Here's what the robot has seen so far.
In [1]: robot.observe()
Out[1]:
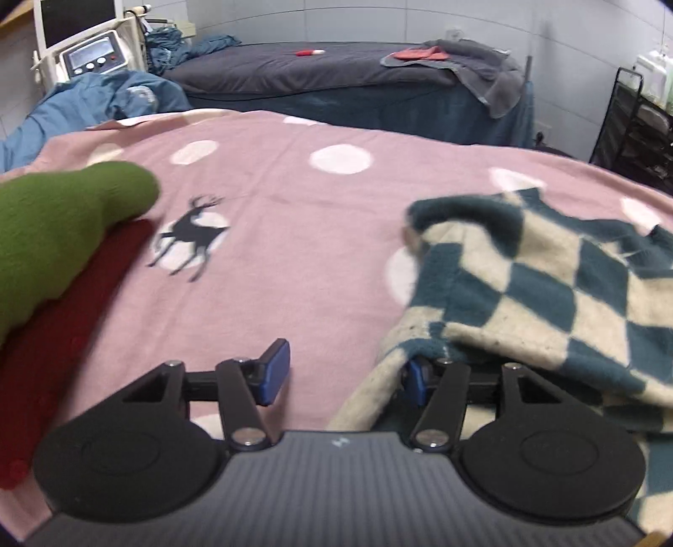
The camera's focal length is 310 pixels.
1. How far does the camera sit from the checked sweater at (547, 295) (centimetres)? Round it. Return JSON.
{"estimate_cm": 15}
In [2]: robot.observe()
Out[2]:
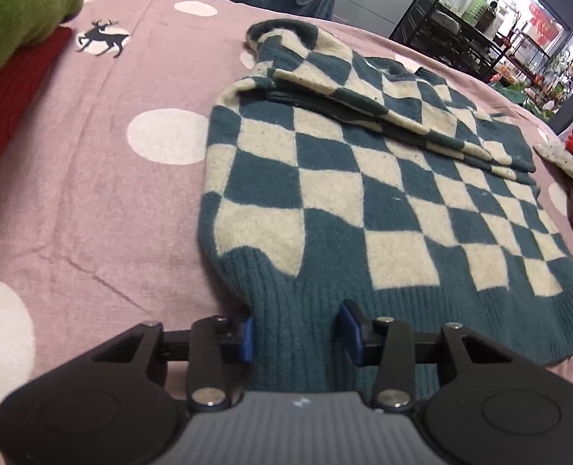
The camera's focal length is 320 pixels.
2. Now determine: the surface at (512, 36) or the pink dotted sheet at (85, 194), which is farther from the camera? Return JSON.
{"estimate": "surface at (512, 36)"}
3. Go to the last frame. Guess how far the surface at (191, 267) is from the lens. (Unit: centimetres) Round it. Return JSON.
{"estimate_cm": 16}
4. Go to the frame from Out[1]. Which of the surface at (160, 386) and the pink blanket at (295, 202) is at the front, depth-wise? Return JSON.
{"estimate": "surface at (160, 386)"}
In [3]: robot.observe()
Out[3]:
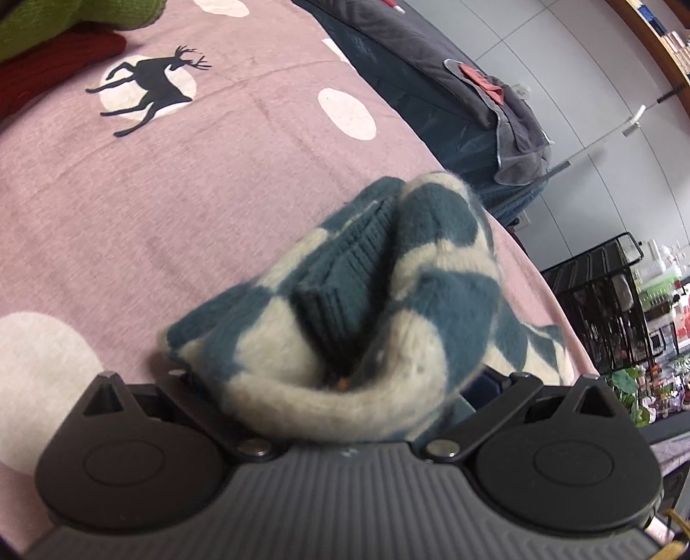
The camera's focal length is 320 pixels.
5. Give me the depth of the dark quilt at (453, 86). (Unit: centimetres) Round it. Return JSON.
{"estimate_cm": 58}
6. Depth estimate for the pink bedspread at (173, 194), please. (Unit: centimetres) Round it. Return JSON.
{"estimate_cm": 13}
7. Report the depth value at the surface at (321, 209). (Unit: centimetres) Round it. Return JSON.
{"estimate_cm": 19}
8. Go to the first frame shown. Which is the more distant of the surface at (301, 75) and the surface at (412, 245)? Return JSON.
{"estimate": "surface at (301, 75)"}
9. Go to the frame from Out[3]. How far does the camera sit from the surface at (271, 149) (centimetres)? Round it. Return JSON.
{"estimate_cm": 19}
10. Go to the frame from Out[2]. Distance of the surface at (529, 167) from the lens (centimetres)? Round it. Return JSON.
{"estimate_cm": 35}
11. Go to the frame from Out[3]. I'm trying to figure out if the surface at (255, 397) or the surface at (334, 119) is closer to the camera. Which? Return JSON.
{"estimate": "surface at (255, 397)"}
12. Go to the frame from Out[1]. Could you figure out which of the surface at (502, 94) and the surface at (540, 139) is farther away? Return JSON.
{"estimate": "surface at (540, 139)"}
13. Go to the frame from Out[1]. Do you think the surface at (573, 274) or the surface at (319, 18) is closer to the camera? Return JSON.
{"estimate": "surface at (573, 274)"}
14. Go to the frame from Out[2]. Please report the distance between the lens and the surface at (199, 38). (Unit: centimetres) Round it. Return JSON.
{"estimate_cm": 30}
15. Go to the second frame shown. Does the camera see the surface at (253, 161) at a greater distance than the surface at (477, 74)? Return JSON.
{"estimate": false}
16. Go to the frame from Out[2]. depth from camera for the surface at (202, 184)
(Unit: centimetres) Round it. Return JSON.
{"estimate_cm": 19}
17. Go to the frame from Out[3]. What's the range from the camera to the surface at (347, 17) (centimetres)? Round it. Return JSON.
{"estimate_cm": 64}
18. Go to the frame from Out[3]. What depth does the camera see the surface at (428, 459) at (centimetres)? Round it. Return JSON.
{"estimate_cm": 6}
